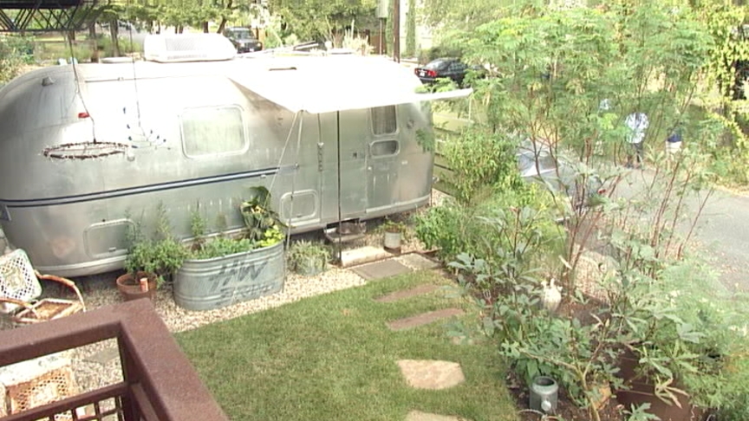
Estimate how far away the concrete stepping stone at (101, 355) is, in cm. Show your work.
Endpoints: (88, 362), (116, 348)
Actual size: about 31.1 cm
Size in pixels = sqrt((116 - 88)^2 + (362 - 348)^2) = 31 px
Focal length: about 610 px
Distance = focal length * actual size / size in pixels = 610 * 31.1 / 31 = 612.0 cm
